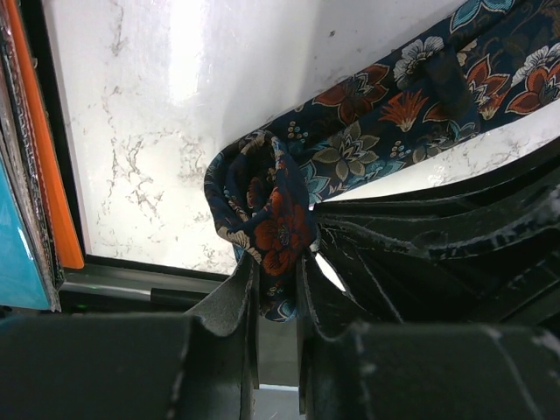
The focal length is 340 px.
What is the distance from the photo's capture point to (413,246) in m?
0.103

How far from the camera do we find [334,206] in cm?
16.1

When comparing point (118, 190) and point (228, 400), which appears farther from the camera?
point (118, 190)

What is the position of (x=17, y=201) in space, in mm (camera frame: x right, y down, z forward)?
(-127, -5, 160)

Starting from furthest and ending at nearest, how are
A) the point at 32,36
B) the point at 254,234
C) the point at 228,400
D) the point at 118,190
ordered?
the point at 118,190 > the point at 32,36 > the point at 254,234 > the point at 228,400

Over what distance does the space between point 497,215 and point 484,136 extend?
12.8cm

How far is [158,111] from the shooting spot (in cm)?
17.5

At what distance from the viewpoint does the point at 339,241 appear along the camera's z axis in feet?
0.468

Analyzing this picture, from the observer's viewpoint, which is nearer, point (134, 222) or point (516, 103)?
point (516, 103)

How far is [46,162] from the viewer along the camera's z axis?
17.1 cm

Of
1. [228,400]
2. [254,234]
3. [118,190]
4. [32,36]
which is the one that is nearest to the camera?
[228,400]

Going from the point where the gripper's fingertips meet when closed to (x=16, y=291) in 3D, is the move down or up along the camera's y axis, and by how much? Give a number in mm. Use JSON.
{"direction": "down", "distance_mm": 29}

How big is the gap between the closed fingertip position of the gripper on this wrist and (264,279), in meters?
0.033

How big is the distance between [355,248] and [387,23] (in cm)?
10.3

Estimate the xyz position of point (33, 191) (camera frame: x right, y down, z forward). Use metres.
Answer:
(-0.126, -0.010, 0.171)

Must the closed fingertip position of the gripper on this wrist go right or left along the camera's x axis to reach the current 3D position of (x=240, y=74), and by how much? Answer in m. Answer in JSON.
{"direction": "left", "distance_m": 0.020}

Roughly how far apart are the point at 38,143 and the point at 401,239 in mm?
170

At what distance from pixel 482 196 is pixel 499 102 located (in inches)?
3.37

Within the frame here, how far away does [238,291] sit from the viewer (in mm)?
94

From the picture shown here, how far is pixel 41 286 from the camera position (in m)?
0.200

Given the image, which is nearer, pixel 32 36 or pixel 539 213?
pixel 539 213

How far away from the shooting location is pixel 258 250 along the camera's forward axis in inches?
4.44

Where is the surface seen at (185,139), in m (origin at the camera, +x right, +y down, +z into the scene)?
(-0.053, -0.039, 0.185)

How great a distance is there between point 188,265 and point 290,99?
0.139m

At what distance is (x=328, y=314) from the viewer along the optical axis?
0.254 ft

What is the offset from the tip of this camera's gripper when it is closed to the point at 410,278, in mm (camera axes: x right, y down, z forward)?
(45, 5, -31)

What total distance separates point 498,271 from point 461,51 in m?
0.111
